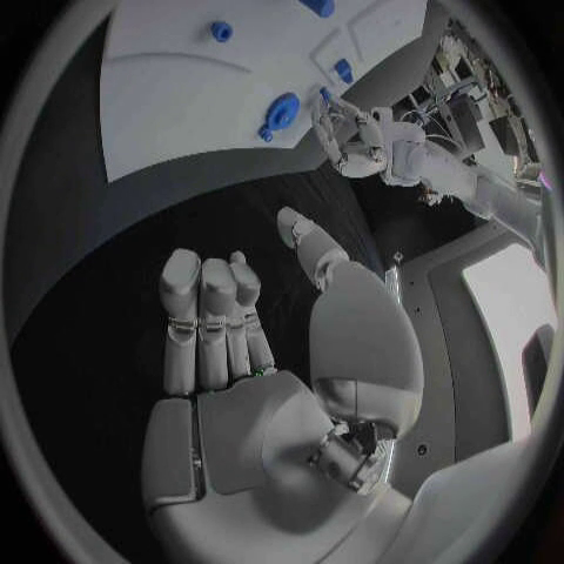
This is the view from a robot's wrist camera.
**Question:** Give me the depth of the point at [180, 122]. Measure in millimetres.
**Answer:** Roughly 117 millimetres from the viewpoint.

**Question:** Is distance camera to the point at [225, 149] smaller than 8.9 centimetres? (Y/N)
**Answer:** N

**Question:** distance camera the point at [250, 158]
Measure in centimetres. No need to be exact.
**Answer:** 30 centimetres or so.

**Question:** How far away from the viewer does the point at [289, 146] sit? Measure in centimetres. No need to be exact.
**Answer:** I'd say 34 centimetres.

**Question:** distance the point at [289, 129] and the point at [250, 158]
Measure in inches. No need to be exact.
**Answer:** They're about 4 inches apart.

